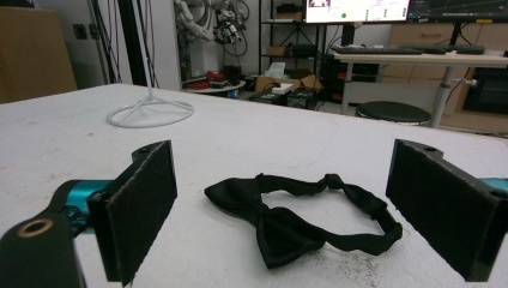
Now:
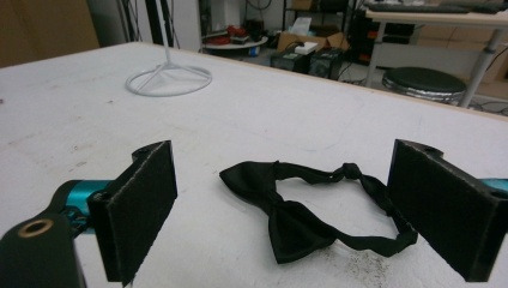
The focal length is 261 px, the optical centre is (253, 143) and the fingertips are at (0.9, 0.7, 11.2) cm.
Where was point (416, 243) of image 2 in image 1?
[401, 239]
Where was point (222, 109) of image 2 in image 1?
[204, 136]
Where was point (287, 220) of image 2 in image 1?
[274, 226]
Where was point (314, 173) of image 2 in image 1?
[298, 184]
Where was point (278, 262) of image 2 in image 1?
[268, 267]
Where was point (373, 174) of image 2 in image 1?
[354, 183]
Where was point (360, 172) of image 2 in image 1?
[342, 182]
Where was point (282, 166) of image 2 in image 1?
[266, 177]
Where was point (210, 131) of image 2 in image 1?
[193, 155]
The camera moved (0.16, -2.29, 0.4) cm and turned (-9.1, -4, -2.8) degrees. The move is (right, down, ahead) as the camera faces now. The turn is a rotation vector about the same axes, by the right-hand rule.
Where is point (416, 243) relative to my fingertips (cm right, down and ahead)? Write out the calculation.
Match in image 1: (401, 239)
Lens distortion: small
Without the rotation = (401, 239) rotated by (9.1, 4, 2.8) degrees = (414, 205)
Shift in y = 205 - 243 = -38 px
Pixels from centre = 205 - 143 = 62 px
Depth = (focal length * move down - pixels from centre * move ahead) / shift = (261 * (-2.29) - 62 * 0.4) / (-38) = (-597.69 - 24.8) / (-38) = -622.49 / (-38) = 16.4 cm
Right of the camera = (x - centre x) * depth / focal length = (416 - 253) * 16.4 / 261 = 10.2 cm
Down from the camera = (y - centre y) * depth / focal length = (243 - 143) * 16.4 / 261 = 6.3 cm
Offset = (right, down, depth) - fingertips = (10.2, 6.3, 16.4) - (0.9, 0.7, 11.2) = (9.3, 5.6, 5.2) cm
Between the fingers? no
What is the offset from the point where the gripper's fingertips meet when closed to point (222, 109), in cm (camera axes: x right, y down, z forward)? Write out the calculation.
Match in image 1: (204, 136)
Lens distortion: small
Without the rotation = (204, 136) rotated by (9.1, 4, 2.8) degrees = (223, 92)
Shift in y = 92 - 109 = -17 px
Pixels from centre = 92 - 143 = -51 px
Depth = (focal length * move down - pixels from centre * move ahead) / shift = (261 * (-2.29) - (-51) * 0.4) / (-17) = (-597.69 - (-20.4)) / (-17) = -577.29 / (-17) = 34.0 cm
Right of the camera = (x - centre x) * depth / focal length = (222 - 253) * 34.0 / 261 = -4.0 cm
Down from the camera = (y - centre y) * depth / focal length = (109 - 143) * 34.0 / 261 = -4.4 cm
Offset = (right, down, depth) - fingertips = (-4.0, -4.4, 34.0) - (0.9, 0.7, 11.2) = (-4.9, -5.1, 22.8) cm
Between the fingers? no
